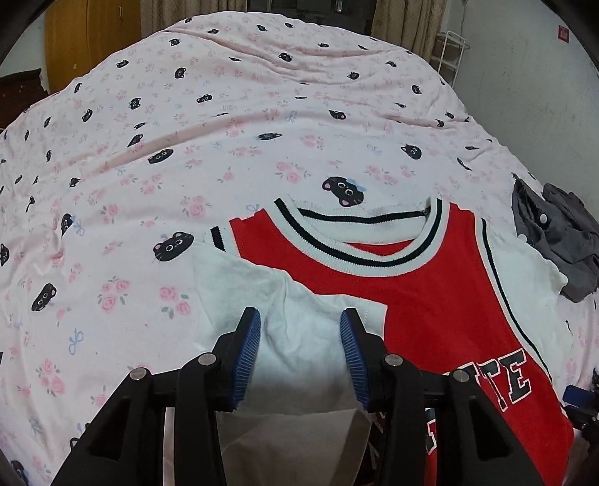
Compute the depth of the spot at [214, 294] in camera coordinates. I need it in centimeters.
Roughly 11.5 centimeters
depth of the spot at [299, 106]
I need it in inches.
Roughly 12.0 inches
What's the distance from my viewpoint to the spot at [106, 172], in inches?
Roughly 8.3 inches
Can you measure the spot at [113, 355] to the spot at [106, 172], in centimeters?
Roughly 23.6 centimeters
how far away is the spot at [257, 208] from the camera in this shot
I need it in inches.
Roughly 6.7 inches
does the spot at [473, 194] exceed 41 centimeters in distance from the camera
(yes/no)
No
